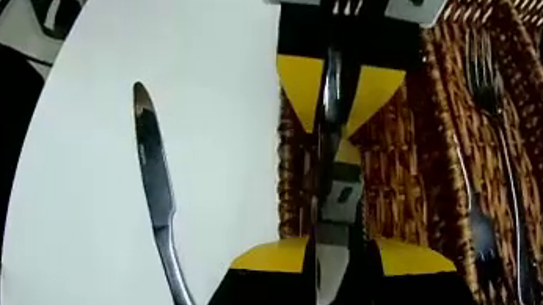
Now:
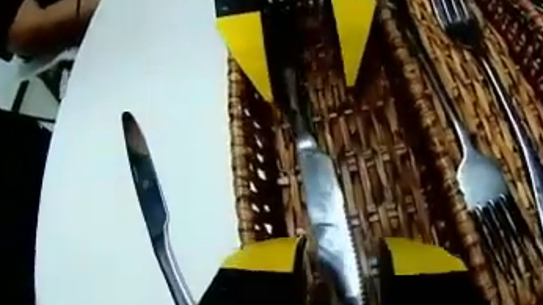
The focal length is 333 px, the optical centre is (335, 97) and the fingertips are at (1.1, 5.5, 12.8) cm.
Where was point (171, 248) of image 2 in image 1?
[174, 242]
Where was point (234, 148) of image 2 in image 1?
[283, 172]
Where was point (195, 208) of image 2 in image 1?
[202, 205]
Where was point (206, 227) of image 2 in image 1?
[215, 228]
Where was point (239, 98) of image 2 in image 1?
[289, 121]
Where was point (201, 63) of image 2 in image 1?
[230, 53]
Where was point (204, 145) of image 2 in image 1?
[223, 142]
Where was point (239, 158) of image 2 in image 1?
[287, 182]
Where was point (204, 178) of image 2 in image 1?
[216, 176]
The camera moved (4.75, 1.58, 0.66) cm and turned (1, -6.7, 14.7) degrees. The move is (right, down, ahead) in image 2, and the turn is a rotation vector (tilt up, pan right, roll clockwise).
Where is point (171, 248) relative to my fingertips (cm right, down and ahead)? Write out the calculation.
In image 1: (174, 242)
Lens distortion: too large to triangulate
Estimated depth ≈ 16.6 cm
Right of the camera ≈ -9.8 cm
Down from the camera ≈ 9.0 cm
From the fingertips = (right, down, depth) - fingertips = (-9.8, 9.0, 16.6) - (1.1, 5.5, 12.8) = (-10.9, 3.5, 3.8) cm
Would the fingertips close on that exact spot? no
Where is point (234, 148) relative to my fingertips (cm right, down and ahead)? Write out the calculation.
In image 1: (283, 172)
Lens distortion: small
With the camera's turn undone = (283, 172) rotated by (-1, 6.7, -14.7) degrees = (343, 183)
Parallax in x = 343 - 234 = 109 px
Pixels from centre = 343 - 335 = 8 px
Depth = (focal length * move right - pixels from centre * move ahead) / parallax = (333 * 4.75 - 8 * 0.66) / 109 = (1581.75 - 5.28) / 109 = 1576.47 / 109 = 14.5 cm
Right of the camera ≈ -4.6 cm
Down from the camera ≈ 2.3 cm
From the fingertips = (right, down, depth) - fingertips = (-4.6, 2.3, 14.5) - (1.1, 5.5, 12.8) = (-5.7, -3.2, 1.7) cm
Would the fingertips close on that exact spot? no
